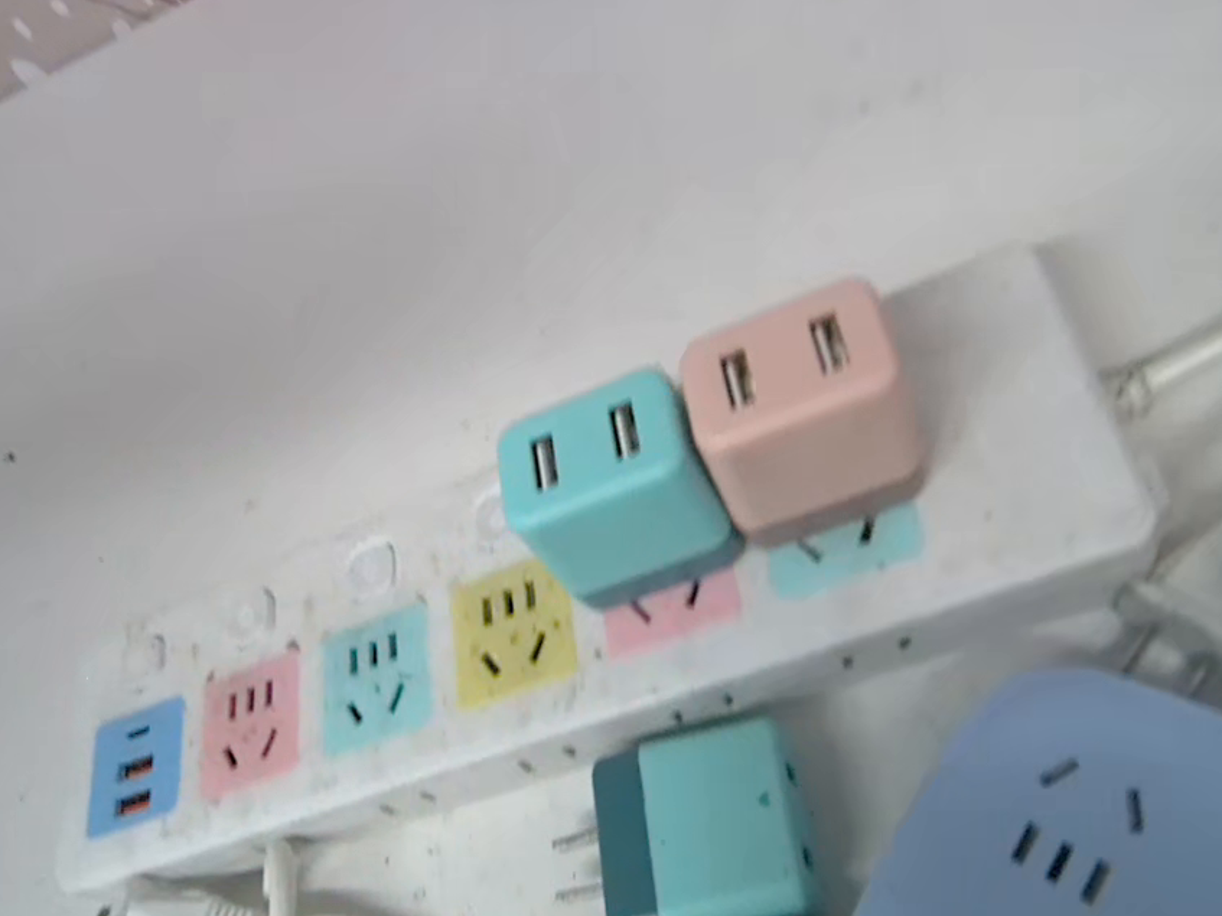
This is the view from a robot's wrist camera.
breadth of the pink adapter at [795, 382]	39 mm
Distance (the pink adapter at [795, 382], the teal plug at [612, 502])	42 mm
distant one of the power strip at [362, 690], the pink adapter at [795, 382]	the power strip
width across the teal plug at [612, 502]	40 mm
